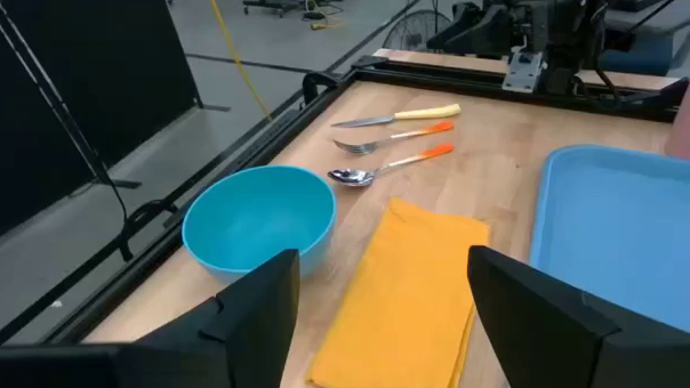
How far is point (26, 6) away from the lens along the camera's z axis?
1575mm

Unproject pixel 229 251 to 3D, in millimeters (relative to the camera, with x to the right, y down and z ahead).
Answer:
(-123, 61, 393)

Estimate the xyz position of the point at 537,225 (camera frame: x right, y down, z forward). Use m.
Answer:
(0.206, 0.034, 0.393)

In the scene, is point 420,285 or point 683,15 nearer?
point 420,285

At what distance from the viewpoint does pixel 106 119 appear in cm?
195.4

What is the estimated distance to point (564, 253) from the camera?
38.1cm

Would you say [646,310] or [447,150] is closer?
[646,310]

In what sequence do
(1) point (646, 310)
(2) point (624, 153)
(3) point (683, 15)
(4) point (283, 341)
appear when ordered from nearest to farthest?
(4) point (283, 341) < (1) point (646, 310) < (2) point (624, 153) < (3) point (683, 15)

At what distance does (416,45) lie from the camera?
1907 mm

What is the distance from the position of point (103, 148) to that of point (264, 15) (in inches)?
110.84

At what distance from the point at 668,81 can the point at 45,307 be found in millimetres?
1904

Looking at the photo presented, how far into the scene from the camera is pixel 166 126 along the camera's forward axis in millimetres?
2310

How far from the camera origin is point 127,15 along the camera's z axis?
6.491 ft

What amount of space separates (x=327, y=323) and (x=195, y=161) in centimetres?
189.8

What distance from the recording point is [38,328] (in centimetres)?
127.8

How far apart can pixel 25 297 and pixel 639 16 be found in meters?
2.06

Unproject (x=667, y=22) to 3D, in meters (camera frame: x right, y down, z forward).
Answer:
(0.637, -0.340, 0.720)

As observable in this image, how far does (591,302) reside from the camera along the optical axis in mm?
69

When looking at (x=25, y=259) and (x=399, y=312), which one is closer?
(x=399, y=312)

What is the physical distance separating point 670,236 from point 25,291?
190.9 cm

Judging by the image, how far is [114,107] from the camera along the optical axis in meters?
1.99

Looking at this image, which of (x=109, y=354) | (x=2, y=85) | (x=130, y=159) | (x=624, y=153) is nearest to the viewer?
(x=109, y=354)

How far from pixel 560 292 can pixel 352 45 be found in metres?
3.39
